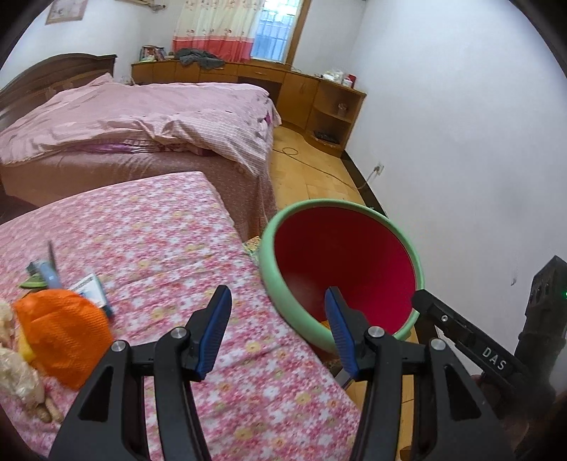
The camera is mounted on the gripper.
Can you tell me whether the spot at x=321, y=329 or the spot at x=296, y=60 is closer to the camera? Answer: spot at x=321, y=329
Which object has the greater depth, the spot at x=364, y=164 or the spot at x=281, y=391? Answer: spot at x=364, y=164
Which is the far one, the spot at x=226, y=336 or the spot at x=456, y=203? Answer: spot at x=456, y=203
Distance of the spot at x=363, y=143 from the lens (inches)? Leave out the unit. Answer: 70.0
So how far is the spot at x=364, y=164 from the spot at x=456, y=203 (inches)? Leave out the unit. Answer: 42.7
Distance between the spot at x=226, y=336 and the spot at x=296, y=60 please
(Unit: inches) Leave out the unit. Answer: 133.5
